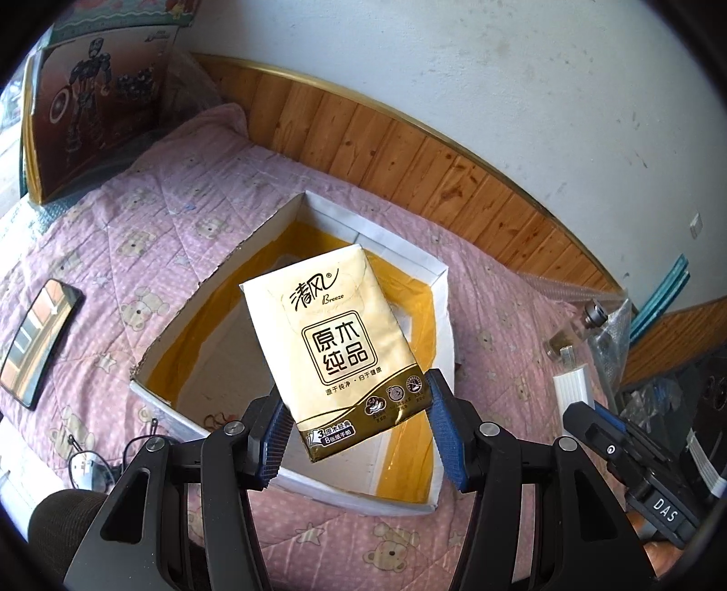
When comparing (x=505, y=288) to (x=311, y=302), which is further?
(x=505, y=288)

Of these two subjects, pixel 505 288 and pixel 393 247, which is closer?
pixel 393 247

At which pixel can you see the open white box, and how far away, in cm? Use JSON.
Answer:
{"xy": [435, 290], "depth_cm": 37.5}

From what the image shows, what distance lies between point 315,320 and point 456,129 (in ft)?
2.229

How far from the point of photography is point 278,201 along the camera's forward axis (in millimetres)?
518

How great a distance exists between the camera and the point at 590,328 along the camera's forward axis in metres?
0.507

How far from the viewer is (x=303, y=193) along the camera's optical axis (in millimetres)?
344

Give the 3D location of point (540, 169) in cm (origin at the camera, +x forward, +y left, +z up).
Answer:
(57.5, -48.0, 35.0)

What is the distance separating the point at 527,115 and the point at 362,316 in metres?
0.731

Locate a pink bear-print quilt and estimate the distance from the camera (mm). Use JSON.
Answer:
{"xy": [181, 217], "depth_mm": 386}

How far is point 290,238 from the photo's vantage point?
0.394 metres

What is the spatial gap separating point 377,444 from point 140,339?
0.986 feet

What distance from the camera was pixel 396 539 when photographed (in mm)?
220

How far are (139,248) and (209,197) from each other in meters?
0.181

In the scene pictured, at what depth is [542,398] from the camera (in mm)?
467

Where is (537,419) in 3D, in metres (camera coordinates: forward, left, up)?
(0.424, -0.339, -0.226)

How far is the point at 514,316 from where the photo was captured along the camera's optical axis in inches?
24.41

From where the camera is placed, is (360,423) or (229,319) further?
(229,319)

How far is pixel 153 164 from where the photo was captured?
1.398ft

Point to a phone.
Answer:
[37, 336]
